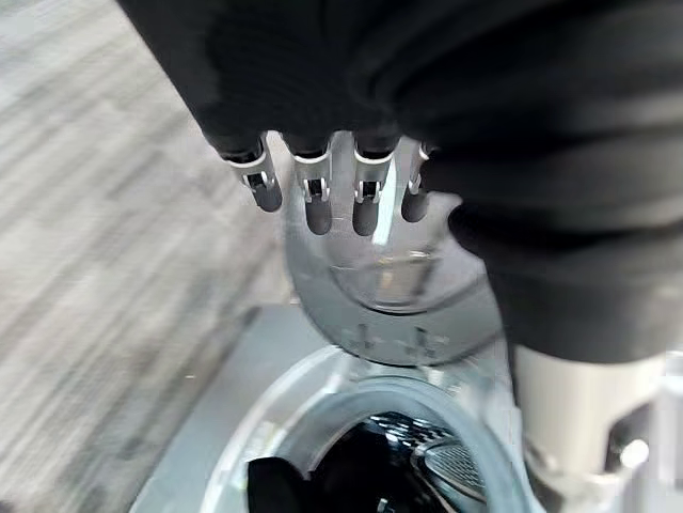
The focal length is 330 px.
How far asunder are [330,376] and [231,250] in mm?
341

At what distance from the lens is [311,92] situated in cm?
6.9

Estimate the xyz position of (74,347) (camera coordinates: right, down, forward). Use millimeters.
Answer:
(-404, 104, 492)

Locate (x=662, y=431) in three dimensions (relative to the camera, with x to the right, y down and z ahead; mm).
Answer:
(261, 129, 276)

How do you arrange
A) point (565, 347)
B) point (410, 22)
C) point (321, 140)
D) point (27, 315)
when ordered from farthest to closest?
point (27, 315), point (321, 140), point (565, 347), point (410, 22)

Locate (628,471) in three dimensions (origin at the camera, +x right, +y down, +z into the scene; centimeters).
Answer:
(6.9, 4.8, 8.2)

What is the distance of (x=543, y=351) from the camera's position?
0.238ft

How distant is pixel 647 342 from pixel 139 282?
63.4 centimetres

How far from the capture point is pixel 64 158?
1.574 feet

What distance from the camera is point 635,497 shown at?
26.1 centimetres

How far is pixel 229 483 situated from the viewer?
0.463m

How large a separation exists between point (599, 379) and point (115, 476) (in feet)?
2.270

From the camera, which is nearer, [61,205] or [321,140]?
[321,140]

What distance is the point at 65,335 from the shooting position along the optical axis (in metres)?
0.485

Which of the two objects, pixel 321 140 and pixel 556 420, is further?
pixel 321 140

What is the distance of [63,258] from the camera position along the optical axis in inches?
18.97

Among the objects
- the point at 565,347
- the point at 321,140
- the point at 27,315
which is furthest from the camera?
the point at 27,315

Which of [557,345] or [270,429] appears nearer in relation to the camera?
[557,345]

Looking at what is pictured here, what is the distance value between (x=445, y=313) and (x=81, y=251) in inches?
20.74

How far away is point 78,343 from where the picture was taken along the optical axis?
49.5 centimetres

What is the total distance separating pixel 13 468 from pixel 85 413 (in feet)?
0.326

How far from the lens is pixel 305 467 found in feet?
1.524

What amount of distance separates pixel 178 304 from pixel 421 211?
0.544m
